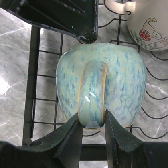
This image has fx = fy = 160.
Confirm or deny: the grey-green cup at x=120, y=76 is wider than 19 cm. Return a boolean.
False
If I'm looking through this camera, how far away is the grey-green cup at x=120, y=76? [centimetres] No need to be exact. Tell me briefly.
The camera is separated from the grey-green cup at x=120, y=76 by 14 cm.
